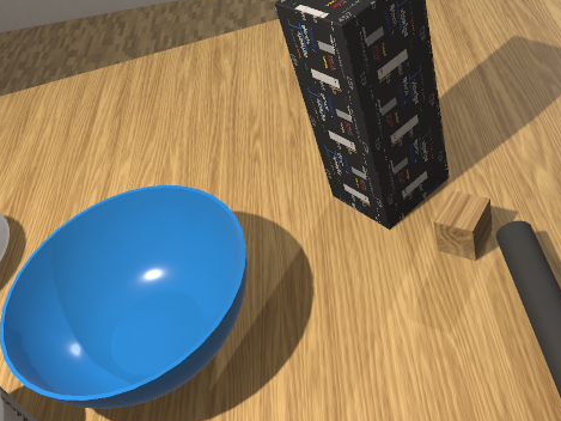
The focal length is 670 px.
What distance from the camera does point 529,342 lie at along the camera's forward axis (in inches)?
17.02

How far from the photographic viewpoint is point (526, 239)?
456 millimetres

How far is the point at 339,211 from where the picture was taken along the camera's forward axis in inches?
21.87

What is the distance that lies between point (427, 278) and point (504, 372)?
0.088 meters

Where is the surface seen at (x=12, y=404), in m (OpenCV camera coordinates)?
(-0.181, 0.131, 0.442)

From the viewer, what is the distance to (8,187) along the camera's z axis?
2.339ft

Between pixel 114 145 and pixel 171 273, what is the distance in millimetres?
227

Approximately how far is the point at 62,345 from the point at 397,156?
0.289m

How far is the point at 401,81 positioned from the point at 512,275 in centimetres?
14.9

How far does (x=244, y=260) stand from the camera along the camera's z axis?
0.448 metres

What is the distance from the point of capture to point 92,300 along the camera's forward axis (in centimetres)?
53.5

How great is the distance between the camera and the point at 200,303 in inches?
20.48

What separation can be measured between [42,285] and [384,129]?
0.942 ft

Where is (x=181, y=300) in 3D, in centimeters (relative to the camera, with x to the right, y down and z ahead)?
(-7.9, 7.2, 52.8)

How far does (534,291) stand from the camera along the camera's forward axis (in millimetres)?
429

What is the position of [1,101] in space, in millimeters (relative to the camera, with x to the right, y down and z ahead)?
(-367, -144, 857)

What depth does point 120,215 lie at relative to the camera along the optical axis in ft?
1.776
